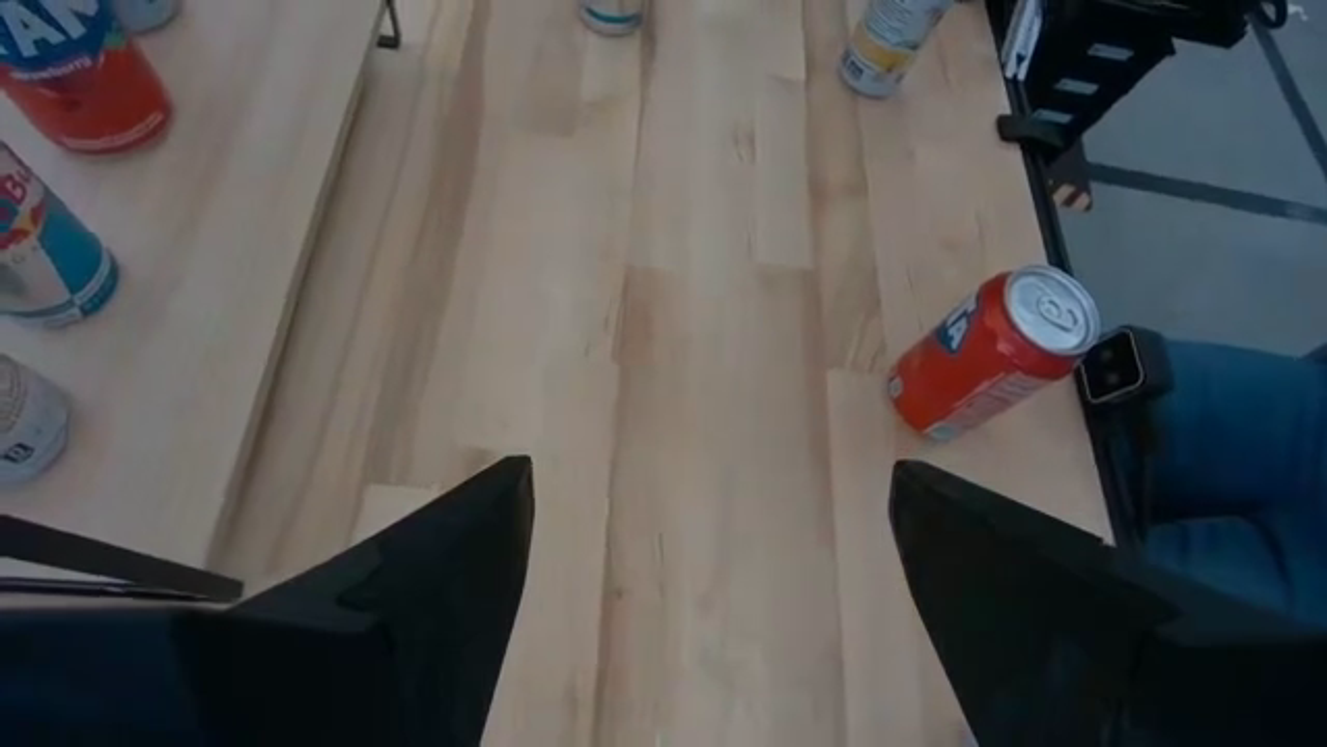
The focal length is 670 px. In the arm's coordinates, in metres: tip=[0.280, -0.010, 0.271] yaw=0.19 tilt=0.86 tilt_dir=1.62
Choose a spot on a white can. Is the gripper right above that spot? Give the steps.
White can: pixel (34, 405)
Where the gripper would land: (603, 671)
Offset right in the picture ~ -0.255 m
Offset up in the picture ~ 0.093 m
Picture right, in the arm's axes = (cos(yaw), sin(yaw)) = (cos(0.19), sin(0.19)) = (0.982, 0.189)
Picture up, in the arm's axes = (-sin(yaw), cos(yaw)) = (-0.189, 0.982)
Move = offset right * picture right + offset up * picture up = -0.255 * (0.982, 0.189) + 0.093 * (-0.189, 0.982) = (-0.268, 0.043) m
Goal = tip + move = (0.280, -0.010) + (-0.268, 0.043) = (0.012, 0.033) m
Distance to move = sqrt((-0.268)**2 + 0.043**2) = 0.271 m
Lined up (within 0.02 m)? 0.271 >= 0.02, so no
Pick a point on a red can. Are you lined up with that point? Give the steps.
Red can: pixel (1006, 345)
Where the gripper would land: (603, 671)
Offset right in the picture ~ 0.195 m
Offset up in the picture ~ 0.148 m
Picture right, in the arm's axes = (cos(yaw), sin(yaw)) = (cos(0.19), sin(0.19)) = (0.982, 0.189)
Picture up, in the arm's axes = (-sin(yaw), cos(yaw)) = (-0.189, 0.982)
Move = offset right * picture right + offset up * picture up = 0.195 * (0.982, 0.189) + 0.148 * (-0.189, 0.982) = (0.164, 0.182) m
Goal = tip + move = (0.280, -0.010) + (0.164, 0.182) = (0.444, 0.172) m
Distance to move = sqrt(0.164**2 + 0.182**2) = 0.245 m
Lined up (within 0.02 m)? 0.245 >= 0.02, so no
